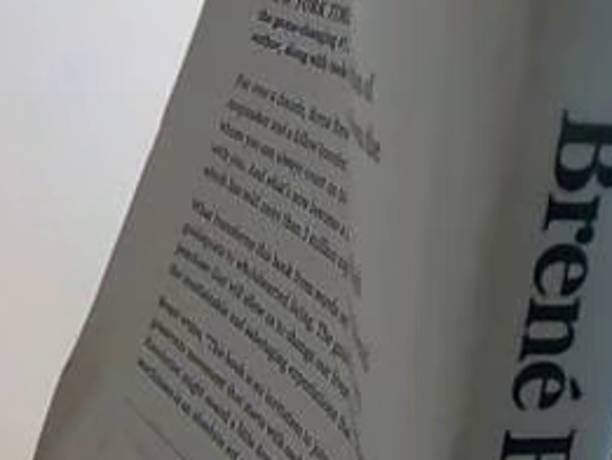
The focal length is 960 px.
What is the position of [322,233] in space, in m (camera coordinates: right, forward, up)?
(0.002, 0.144, -0.001)

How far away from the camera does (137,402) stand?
0.550ft

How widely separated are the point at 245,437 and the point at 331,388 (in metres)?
0.020

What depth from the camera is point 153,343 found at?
0.168 metres

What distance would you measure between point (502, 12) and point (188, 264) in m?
0.116

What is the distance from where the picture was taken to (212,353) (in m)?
0.157

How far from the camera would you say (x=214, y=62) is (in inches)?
6.55

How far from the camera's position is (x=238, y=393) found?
149 mm

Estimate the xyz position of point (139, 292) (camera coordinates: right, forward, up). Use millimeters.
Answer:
(-29, 170, -11)

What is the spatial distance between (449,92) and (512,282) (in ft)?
0.037

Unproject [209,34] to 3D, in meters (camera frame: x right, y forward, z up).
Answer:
(-0.016, 0.169, 0.033)

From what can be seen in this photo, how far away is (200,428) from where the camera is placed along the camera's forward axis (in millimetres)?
153

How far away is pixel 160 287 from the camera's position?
0.549ft

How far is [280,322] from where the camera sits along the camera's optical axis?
0.480 feet

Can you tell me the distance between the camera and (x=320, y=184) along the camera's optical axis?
0.480 feet

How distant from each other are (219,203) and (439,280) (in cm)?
10.7
